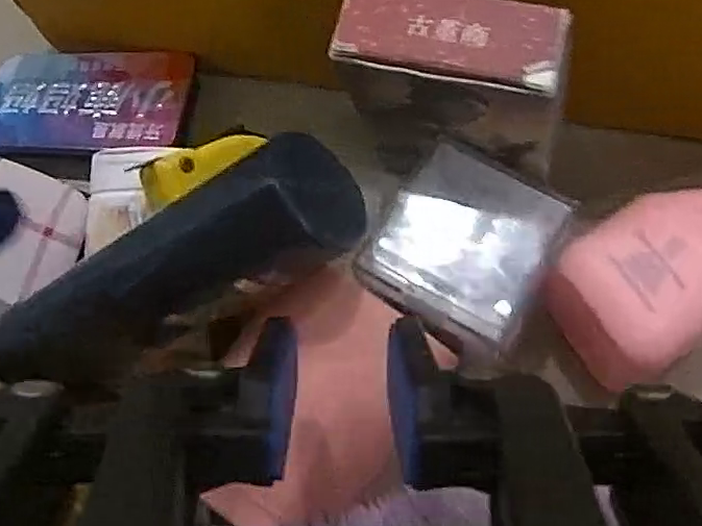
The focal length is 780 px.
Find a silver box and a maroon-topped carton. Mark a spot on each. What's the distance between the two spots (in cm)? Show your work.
Silver box: pixel (463, 247), depth ≈ 19.1 cm
Maroon-topped carton: pixel (453, 75), depth ≈ 17.3 cm
Gap in the image plane ≈ 4.1 cm
Depth gap = 19.1 - 17.3 = 1.8 cm
Total distance = √(gap in the image plane² + depth gap²) = √(4.1² + 1.8²) = 4.5 cm
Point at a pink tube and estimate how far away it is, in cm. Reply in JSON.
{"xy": [338, 367], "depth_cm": 17.2}
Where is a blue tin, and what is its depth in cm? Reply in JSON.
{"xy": [88, 101], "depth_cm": 27.4}
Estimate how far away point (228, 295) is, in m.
0.170
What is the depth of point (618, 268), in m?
0.186
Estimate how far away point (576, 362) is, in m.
0.201
